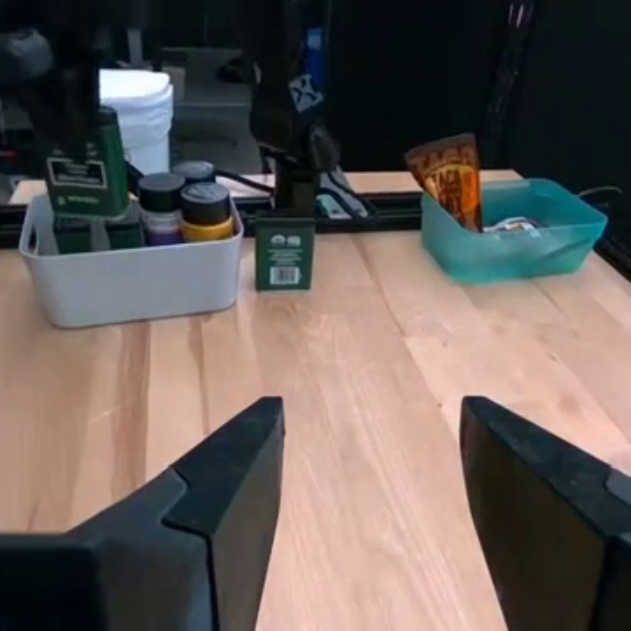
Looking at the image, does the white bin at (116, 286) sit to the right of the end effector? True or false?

False.

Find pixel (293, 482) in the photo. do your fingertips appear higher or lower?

Higher.

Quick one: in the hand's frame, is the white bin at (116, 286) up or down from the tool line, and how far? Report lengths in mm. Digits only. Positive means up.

-94

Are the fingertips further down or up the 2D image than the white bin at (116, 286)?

Down.

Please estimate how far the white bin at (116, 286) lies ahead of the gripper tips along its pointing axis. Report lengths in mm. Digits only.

384

